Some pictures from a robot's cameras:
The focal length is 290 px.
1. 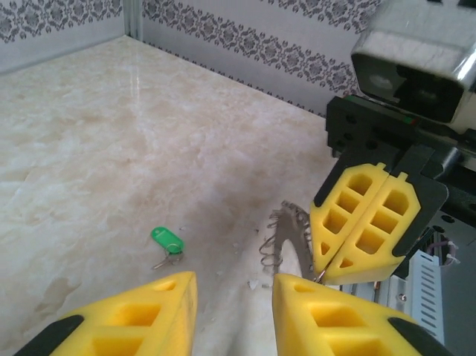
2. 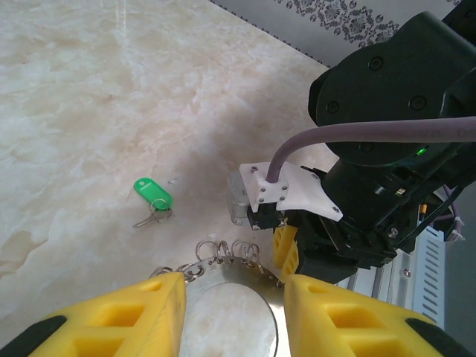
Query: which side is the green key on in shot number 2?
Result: Left
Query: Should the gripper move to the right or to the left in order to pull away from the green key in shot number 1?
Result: Right
